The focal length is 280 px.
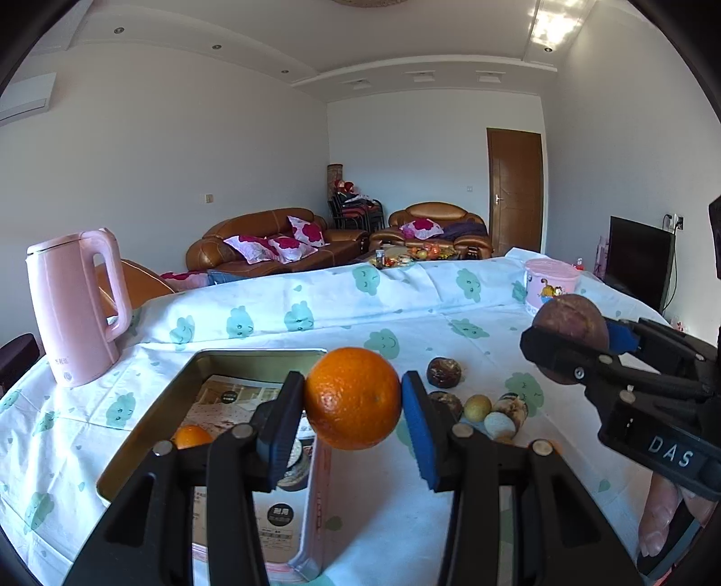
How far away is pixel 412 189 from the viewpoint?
3.911 meters

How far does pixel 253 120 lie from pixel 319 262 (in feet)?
6.711

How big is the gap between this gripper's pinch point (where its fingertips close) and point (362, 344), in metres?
0.225

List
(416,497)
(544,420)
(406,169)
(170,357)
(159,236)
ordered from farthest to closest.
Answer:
(406,169) > (159,236) > (170,357) > (544,420) > (416,497)

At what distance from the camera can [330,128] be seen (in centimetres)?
401.1

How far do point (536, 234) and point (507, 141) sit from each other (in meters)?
1.491

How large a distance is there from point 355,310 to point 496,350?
0.209 meters

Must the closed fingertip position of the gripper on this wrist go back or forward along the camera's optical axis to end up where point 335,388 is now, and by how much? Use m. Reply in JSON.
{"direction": "back", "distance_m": 0.025}

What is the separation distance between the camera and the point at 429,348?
13.07 inches

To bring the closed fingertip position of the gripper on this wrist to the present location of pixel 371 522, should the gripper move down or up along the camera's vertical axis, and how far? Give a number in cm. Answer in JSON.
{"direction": "down", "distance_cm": 10.4}

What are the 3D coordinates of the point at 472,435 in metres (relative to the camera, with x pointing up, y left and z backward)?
(-0.039, -0.037, -0.073)

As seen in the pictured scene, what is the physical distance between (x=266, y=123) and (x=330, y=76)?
1195 mm

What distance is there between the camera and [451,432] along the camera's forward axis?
0.076 meters

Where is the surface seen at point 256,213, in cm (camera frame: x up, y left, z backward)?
(102.8, 104.9, -274.7)

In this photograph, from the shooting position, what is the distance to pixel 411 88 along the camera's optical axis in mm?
3230

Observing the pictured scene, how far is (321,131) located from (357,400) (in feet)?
15.851

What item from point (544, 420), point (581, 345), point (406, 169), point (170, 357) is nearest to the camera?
point (581, 345)

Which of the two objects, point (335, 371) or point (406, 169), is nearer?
point (335, 371)

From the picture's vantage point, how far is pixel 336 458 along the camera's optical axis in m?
0.193

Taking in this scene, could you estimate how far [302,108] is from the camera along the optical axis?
3.333 metres

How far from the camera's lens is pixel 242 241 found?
2196 mm

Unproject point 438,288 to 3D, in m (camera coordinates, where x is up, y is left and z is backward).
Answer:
(0.033, -0.139, -0.434)

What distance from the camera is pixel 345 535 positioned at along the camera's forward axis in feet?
0.427

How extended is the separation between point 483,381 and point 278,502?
0.744 ft

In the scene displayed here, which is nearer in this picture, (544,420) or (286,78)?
(544,420)

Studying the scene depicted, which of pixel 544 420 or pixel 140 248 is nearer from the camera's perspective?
pixel 544 420

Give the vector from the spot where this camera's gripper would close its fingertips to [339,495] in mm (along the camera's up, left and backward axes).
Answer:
(-96, 9, -30)
